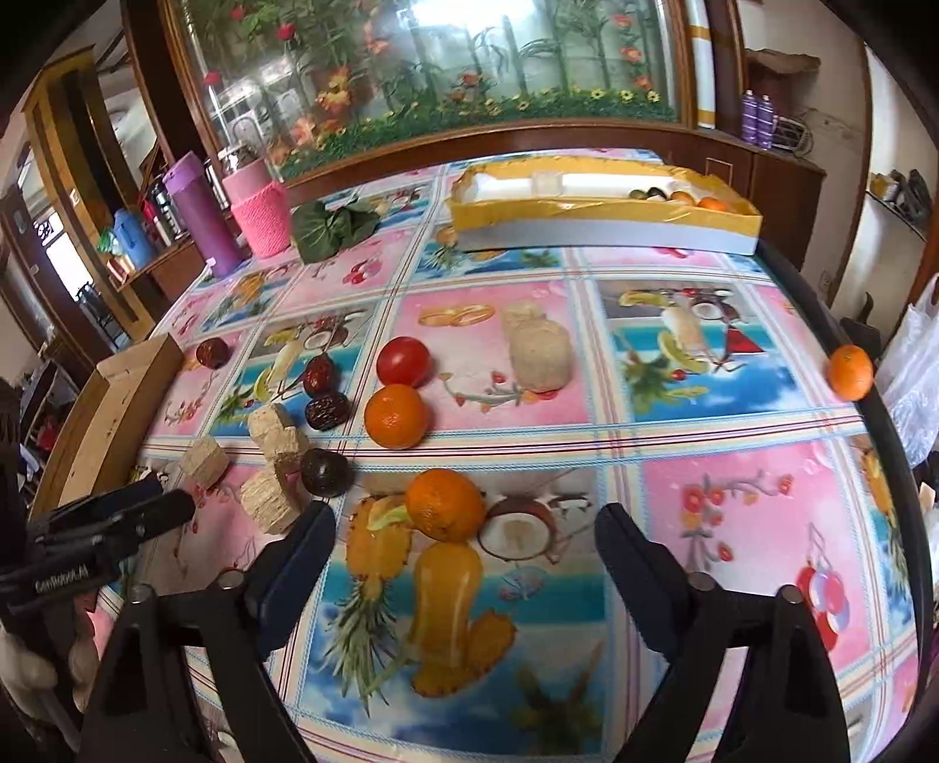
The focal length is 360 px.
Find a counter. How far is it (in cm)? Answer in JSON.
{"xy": [734, 482], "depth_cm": 13.3}
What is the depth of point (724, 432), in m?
0.150
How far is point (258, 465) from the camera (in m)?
0.197
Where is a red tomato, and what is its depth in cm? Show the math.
Position in the image: (404, 361)
Endpoints: (376, 359), (432, 365)
Size in the image = sqrt((432 - 376)**2 + (365 - 359)**2) = 56 px
Actual size ~ 3.2 cm
Distance from the camera = focal length * actual size / size in the image = 360 * 3.2 / 56 = 20.6 cm
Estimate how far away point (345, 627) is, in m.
0.129
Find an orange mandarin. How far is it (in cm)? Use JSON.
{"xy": [395, 415], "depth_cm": 17.0}
